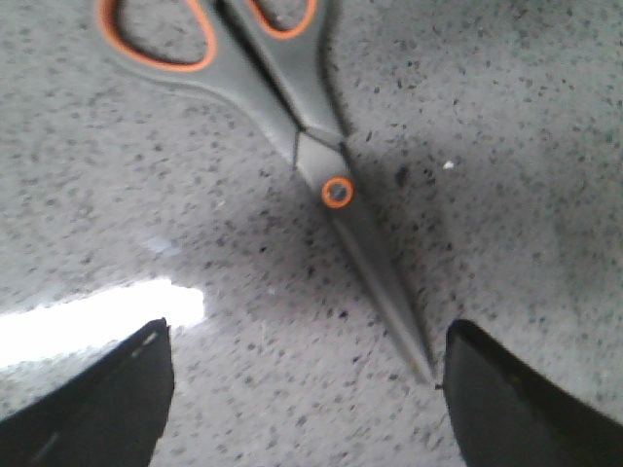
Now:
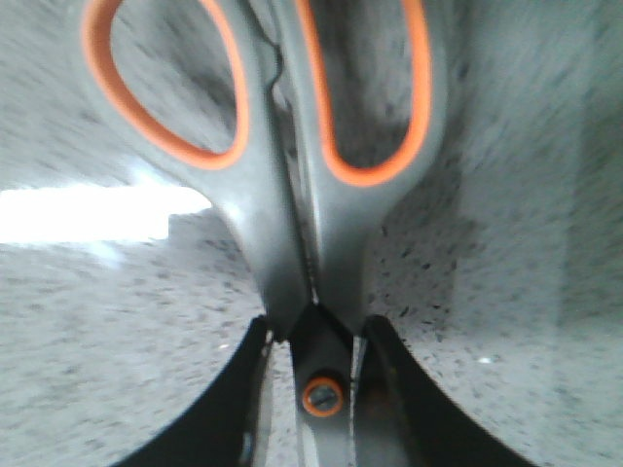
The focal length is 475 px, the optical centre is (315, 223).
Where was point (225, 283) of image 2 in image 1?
[212, 144]
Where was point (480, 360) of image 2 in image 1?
[444, 166]
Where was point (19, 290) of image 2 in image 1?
[35, 189]
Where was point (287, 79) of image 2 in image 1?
out of view
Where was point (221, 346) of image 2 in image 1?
[221, 205]
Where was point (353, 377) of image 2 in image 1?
moved
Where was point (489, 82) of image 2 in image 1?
out of view
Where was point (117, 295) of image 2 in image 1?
[121, 175]
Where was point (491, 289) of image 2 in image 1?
[434, 98]
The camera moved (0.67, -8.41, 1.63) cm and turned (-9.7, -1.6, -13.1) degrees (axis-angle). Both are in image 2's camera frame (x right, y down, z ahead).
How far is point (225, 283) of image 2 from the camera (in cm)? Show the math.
Same point in image 1: (212, 144)
Lens distortion: small
Corrected for the turn = (212, 144) rotated by (9.7, 1.6, 13.1) degrees = (252, 38)
Parallax in y = 38 - 283 = -245 px
Pixels from centre = 38 - 223 = -185 px
Depth = (focal length * move down - pixels from centre * move ahead) / parallax = (475 * (-8.41) - (-185) * 1.63) / (-245) = (-3994.75 - (-301.55)) / (-245) = -3693.2 / (-245) = 15.1 cm
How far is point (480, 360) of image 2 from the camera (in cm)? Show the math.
Same point in image 1: (444, 166)
Lens distortion: small
Corrected for the turn = (444, 166) rotated by (9.7, 1.6, 13.1) degrees = (482, 116)
Parallax in y = 116 - 360 = -244 px
Pixels from centre = 116 - 223 = -107 px
Depth = (focal length * move down - pixels from centre * move ahead) / parallax = (475 * (-8.41) - (-107) * 1.63) / (-244) = (-3994.75 - (-174.41)) / (-244) = -3820.34 / (-244) = 15.7 cm
